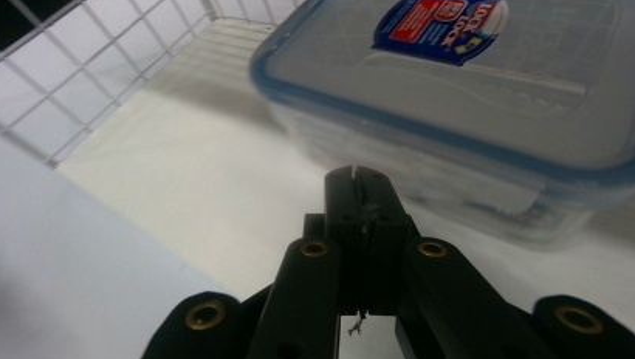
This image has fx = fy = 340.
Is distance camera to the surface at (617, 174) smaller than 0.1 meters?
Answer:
Yep
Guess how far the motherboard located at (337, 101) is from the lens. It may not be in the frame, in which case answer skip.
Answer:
skip
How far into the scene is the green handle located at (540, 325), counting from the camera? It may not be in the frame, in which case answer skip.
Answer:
skip
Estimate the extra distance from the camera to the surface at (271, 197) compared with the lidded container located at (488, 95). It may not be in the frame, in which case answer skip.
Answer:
0.063 meters
